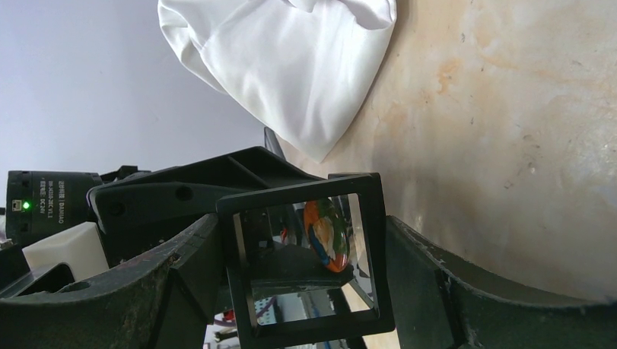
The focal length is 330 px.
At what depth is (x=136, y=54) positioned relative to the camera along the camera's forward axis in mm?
661

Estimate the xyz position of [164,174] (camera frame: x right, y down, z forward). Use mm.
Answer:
(-80, 0, 184)

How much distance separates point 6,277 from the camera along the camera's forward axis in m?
0.15

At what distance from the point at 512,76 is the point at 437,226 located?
0.231ft

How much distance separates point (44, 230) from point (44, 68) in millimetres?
591

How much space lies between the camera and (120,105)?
697 mm

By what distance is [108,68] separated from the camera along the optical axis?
2.167ft

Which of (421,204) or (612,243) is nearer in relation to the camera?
(612,243)

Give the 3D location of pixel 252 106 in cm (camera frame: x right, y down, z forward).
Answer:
(-4.9, -5.9, 28.8)

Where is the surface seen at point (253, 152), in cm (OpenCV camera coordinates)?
(-3.4, -1.4, 20.8)

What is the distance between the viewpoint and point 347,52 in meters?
0.18

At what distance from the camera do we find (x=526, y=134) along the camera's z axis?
0.314ft

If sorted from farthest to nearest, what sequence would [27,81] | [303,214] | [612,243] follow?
[27,81]
[303,214]
[612,243]

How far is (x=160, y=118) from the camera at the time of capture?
0.73 m

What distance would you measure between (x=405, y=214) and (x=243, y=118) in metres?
0.65

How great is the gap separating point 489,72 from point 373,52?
0.07 meters

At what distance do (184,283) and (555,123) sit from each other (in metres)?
0.11

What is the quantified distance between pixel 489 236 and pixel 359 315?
6.6 centimetres

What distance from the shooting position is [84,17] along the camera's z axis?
614 mm

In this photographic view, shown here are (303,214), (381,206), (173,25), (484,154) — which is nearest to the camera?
(484,154)

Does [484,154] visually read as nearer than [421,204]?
Yes

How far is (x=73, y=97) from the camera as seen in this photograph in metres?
0.67

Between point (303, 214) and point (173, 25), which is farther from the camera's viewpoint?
point (173, 25)
